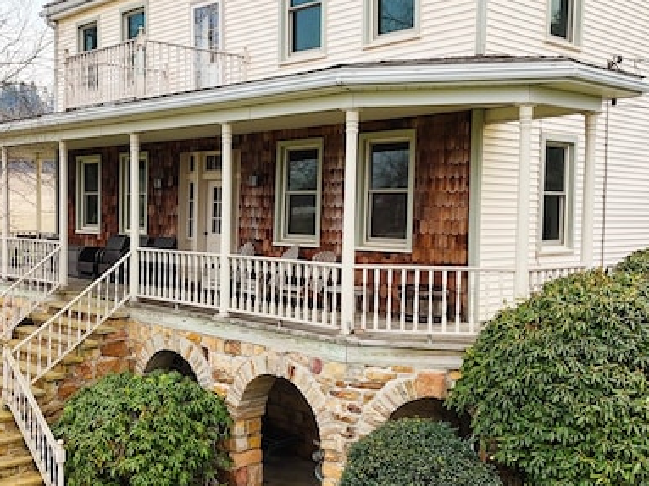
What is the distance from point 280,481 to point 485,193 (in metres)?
4.92

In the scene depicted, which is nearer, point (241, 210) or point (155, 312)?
point (155, 312)

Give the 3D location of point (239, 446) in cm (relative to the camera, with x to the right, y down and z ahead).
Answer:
(-111, 266, 917)

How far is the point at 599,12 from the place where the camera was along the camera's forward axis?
11610 mm

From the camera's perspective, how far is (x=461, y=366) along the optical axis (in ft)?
25.7

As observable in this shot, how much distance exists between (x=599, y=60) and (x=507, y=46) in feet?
8.41

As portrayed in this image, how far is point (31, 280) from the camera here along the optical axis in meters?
12.8

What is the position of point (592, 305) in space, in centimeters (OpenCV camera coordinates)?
(262, 62, 726)

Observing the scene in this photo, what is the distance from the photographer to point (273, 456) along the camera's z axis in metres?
11.1

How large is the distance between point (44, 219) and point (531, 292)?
105 ft

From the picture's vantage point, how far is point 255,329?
8937 millimetres

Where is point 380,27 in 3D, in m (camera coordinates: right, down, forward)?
(0.81, -3.20, 10.69)

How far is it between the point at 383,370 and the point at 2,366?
605 centimetres

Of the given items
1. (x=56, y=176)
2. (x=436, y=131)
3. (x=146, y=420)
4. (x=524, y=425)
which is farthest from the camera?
(x=56, y=176)

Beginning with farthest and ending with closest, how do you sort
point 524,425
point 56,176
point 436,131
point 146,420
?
point 56,176, point 436,131, point 146,420, point 524,425

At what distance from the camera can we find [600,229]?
484 inches

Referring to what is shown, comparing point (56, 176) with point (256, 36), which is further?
point (56, 176)

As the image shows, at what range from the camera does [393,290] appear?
10236 millimetres

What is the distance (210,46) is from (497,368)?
866 centimetres

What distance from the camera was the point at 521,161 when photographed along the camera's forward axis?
26.4 ft

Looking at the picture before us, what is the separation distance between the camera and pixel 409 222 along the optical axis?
10.2 metres

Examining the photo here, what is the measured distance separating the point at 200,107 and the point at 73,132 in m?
3.59

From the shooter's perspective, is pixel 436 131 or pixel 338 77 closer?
pixel 338 77
